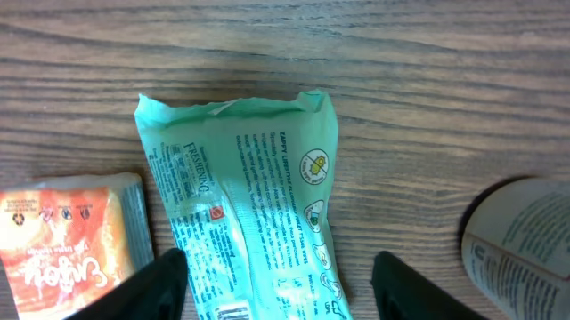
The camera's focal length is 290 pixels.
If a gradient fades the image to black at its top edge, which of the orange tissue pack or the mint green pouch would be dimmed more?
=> the mint green pouch
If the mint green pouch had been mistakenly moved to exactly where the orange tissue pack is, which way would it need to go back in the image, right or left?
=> right
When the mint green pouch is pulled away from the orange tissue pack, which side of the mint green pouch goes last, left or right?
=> left
